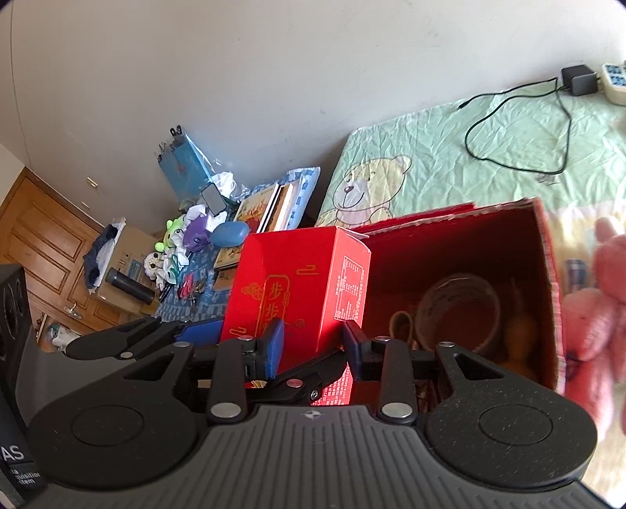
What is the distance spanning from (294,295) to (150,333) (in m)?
0.093

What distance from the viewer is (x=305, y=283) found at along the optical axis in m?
0.140

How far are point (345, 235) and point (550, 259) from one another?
118mm

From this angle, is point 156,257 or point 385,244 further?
point 156,257

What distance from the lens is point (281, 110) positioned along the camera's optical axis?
48.7 centimetres

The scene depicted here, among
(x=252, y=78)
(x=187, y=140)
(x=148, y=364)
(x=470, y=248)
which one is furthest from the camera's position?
(x=187, y=140)

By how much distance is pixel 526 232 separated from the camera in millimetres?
150

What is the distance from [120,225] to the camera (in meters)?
0.812

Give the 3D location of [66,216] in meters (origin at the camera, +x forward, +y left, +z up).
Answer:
(1.244, 1.459, 0.239)

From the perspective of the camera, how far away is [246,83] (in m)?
0.452

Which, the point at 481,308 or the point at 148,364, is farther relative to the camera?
the point at 481,308

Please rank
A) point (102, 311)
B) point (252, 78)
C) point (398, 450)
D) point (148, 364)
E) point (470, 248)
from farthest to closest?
point (102, 311) → point (252, 78) → point (470, 248) → point (148, 364) → point (398, 450)

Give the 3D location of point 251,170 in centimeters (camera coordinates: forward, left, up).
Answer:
(65.4, 14.0, 20.6)

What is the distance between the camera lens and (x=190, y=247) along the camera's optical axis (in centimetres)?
68.8

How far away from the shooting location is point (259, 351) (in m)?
0.096

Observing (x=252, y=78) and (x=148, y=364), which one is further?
(x=252, y=78)

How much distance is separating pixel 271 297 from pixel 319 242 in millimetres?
38

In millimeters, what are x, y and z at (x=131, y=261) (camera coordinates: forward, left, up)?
(846, 612, -16)

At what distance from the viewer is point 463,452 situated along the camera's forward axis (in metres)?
0.039

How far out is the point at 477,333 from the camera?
195 millimetres

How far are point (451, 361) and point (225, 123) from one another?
61.3 cm

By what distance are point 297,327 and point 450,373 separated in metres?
0.081

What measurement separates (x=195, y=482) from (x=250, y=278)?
5.01 inches
